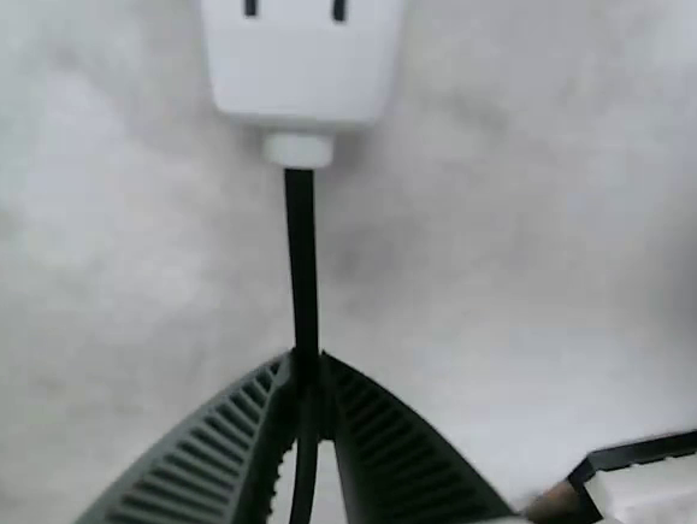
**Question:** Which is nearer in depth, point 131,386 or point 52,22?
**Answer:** point 52,22

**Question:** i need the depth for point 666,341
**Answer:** about 181 mm

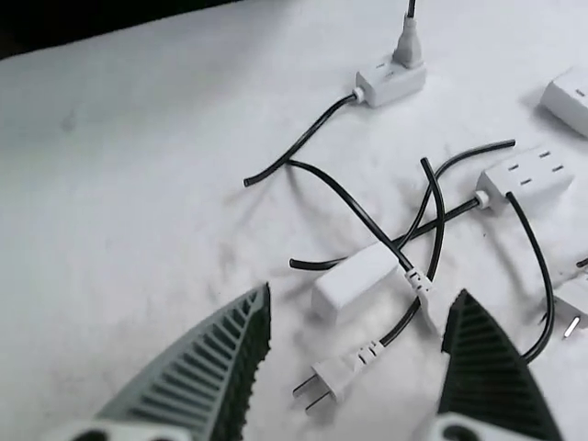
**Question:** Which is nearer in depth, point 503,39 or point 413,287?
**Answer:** point 413,287

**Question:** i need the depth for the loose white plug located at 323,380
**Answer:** about 195 mm

